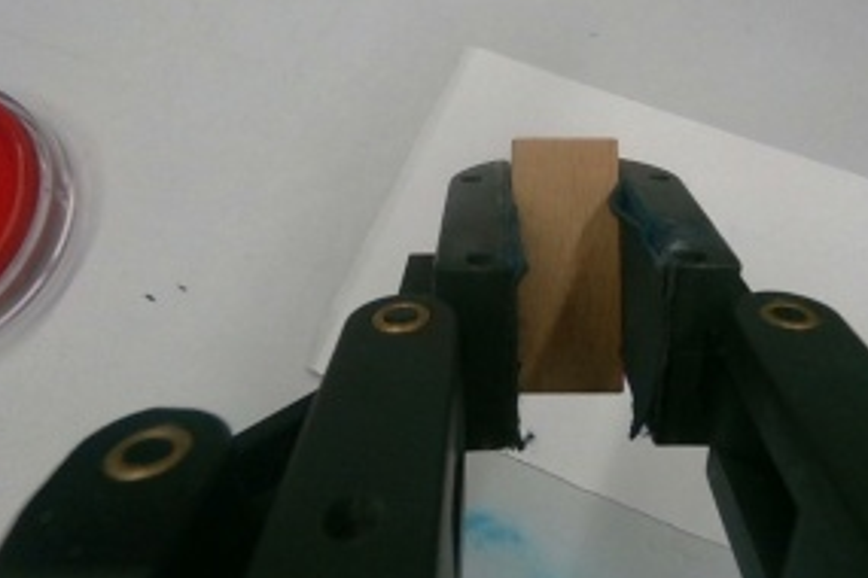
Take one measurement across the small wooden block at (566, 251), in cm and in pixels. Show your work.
Real span ~ 3.9 cm
Endpoints: (565, 137), (569, 390)
Apparent span = sqrt((569 - 565)**2 + (390 - 137)**2) = 253 px
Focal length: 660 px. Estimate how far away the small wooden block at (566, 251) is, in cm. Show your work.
Distance from the camera = focal length * real span / apparent span = 660 * 3.9 / 253 = 10.2 cm
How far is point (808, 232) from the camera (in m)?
0.17
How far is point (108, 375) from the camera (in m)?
0.17
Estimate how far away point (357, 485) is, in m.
0.05
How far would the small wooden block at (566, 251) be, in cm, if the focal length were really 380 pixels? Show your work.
Distance from the camera = focal length * real span / apparent span = 380 * 3.9 / 253 = 5.9 cm
